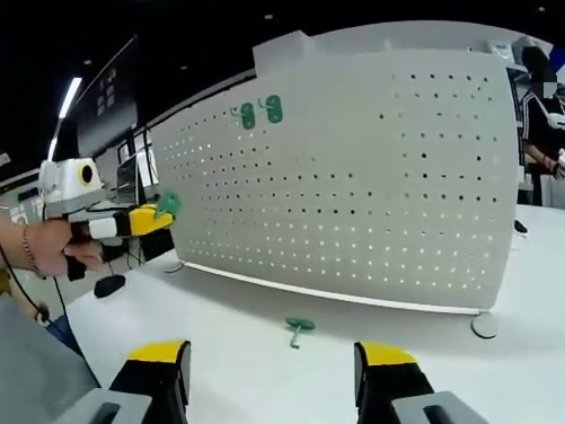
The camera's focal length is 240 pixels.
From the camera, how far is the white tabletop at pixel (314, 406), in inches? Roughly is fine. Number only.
7
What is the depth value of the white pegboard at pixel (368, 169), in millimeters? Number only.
303
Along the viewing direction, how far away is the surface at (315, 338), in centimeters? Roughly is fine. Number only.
30
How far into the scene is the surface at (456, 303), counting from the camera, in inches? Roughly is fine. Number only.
11
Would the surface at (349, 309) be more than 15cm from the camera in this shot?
yep
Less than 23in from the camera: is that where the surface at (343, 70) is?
yep
